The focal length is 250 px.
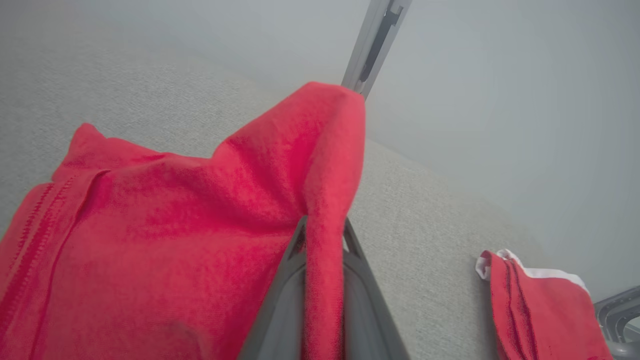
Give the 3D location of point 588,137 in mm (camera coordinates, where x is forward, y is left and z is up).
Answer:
(486, -556, 129)

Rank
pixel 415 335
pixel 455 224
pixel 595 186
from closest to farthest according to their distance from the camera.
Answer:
pixel 415 335
pixel 455 224
pixel 595 186

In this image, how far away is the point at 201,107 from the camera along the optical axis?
277mm

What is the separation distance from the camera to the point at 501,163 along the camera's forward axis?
0.583m

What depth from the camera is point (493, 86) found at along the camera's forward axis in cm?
50.0

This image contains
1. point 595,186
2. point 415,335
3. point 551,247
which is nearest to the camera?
point 415,335

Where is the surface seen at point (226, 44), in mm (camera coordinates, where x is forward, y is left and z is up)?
(632, 241, 402)

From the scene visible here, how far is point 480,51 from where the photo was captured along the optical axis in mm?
475

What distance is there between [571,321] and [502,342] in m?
0.080

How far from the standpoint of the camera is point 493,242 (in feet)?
0.960

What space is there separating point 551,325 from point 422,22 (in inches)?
21.32

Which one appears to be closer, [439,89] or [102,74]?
[102,74]

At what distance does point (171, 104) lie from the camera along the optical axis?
26.2cm

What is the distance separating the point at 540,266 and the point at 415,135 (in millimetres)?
403

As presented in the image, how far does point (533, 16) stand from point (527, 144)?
0.251 m

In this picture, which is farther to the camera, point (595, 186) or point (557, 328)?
point (595, 186)

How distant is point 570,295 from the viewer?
216 millimetres

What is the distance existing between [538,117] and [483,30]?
0.701ft

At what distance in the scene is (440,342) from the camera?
7.19 inches

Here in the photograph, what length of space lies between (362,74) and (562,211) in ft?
1.958

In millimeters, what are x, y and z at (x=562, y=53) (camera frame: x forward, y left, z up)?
(429, -446, 268)

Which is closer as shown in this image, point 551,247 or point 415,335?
point 415,335

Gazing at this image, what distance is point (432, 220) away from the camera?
0.910 ft
